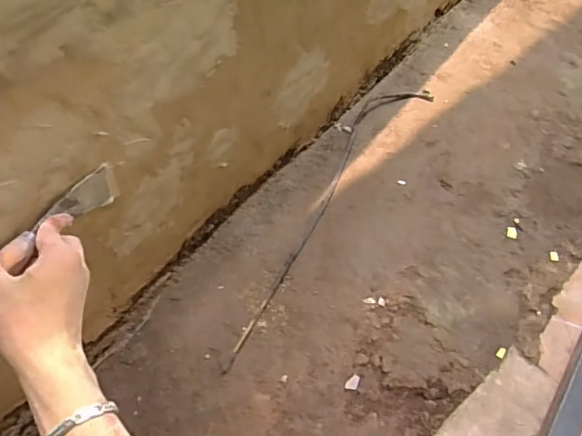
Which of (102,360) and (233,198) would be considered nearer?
(102,360)

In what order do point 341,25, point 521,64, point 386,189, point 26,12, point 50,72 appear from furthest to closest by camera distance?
point 521,64 → point 386,189 → point 341,25 → point 50,72 → point 26,12

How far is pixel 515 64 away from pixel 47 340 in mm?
1039

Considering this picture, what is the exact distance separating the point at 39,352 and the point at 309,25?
1.742 ft

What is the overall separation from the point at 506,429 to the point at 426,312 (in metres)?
0.176

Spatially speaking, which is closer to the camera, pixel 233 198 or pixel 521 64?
pixel 233 198

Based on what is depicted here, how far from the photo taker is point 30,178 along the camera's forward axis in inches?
17.50

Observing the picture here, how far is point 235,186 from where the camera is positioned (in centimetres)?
75.6

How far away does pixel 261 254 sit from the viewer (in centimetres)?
76.3

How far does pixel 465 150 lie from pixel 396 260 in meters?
0.287

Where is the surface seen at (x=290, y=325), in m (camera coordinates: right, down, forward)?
(-0.001, 0.151, 0.693)

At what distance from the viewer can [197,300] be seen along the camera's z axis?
0.718 metres

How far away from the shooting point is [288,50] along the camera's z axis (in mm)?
665

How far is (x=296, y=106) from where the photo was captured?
0.772 meters

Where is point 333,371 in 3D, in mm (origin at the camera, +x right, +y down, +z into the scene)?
(56, 203, 652)

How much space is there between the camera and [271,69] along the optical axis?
65.6 centimetres

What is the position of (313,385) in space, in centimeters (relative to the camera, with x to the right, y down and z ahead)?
(3.0, 21.8, 64.3)

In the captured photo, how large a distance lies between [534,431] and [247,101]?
55.5cm

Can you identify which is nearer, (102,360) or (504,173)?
(102,360)

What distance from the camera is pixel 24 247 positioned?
44.2 cm

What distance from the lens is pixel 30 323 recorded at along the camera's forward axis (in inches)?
14.33

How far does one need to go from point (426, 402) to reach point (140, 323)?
0.399 metres

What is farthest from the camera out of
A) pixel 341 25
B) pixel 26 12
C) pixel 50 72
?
pixel 341 25
